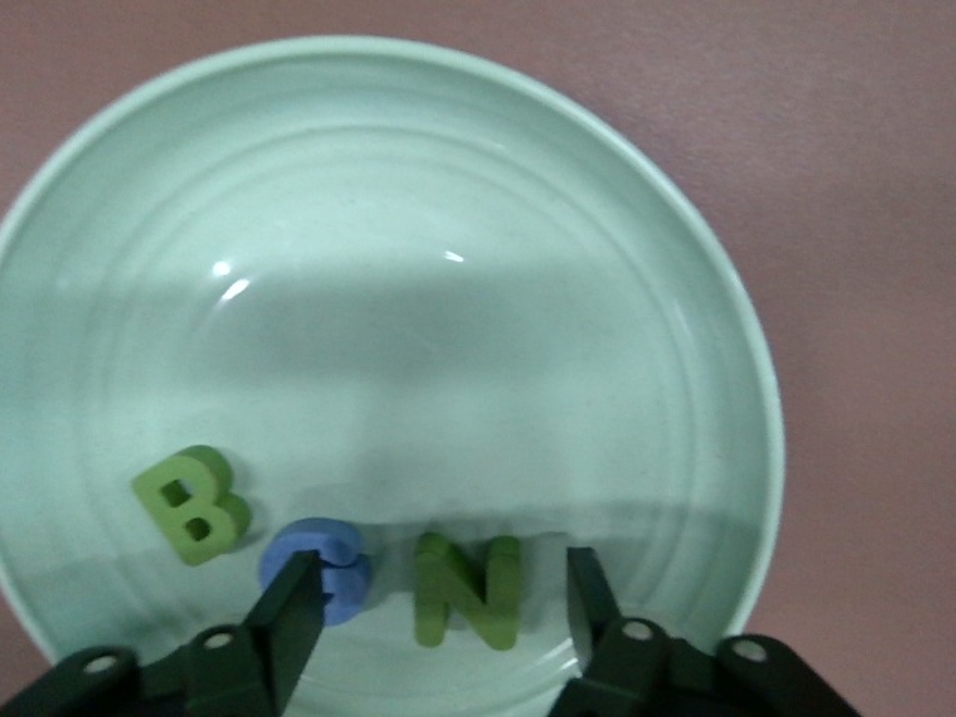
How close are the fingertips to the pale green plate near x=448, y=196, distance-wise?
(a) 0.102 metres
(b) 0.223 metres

a

